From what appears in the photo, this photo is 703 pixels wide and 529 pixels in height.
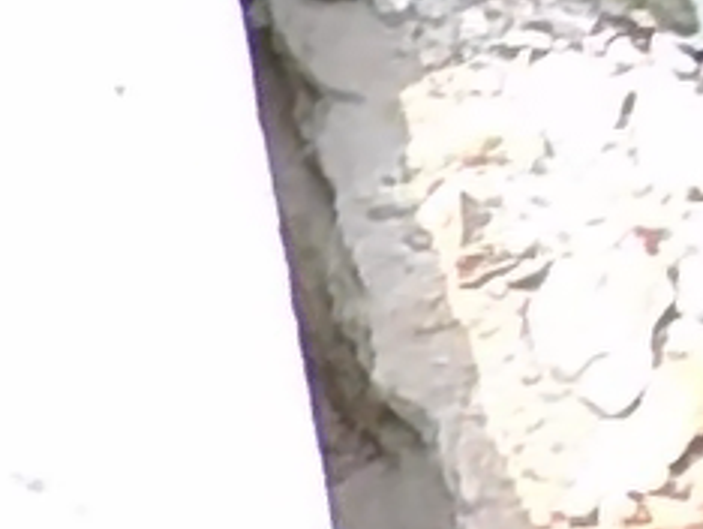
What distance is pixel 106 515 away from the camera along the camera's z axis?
0.45 m

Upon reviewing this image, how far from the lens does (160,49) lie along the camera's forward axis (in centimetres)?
57.7

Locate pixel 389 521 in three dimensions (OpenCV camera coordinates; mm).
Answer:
(14, 97, 679)

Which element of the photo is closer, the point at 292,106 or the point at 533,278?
the point at 533,278

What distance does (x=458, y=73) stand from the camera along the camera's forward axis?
0.72m

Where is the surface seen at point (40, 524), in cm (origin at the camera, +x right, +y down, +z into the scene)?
(-7.8, 6.5, 44.7)

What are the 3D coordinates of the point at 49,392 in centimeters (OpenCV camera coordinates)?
(-8.2, 3.5, 48.2)

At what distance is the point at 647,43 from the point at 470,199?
4.40 inches

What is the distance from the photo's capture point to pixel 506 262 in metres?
0.65

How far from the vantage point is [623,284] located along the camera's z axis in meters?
0.65

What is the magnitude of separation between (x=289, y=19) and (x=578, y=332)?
203 mm

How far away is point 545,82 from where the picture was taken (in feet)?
2.33

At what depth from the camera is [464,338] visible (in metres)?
0.65

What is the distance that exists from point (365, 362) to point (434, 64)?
13.3 cm

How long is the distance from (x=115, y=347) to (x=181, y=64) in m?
0.12

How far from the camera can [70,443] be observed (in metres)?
0.47

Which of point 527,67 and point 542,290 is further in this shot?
point 527,67

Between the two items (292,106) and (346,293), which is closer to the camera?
(346,293)

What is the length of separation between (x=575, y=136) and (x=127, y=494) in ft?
0.96

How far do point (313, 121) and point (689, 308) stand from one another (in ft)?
0.60

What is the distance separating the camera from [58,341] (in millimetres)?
495
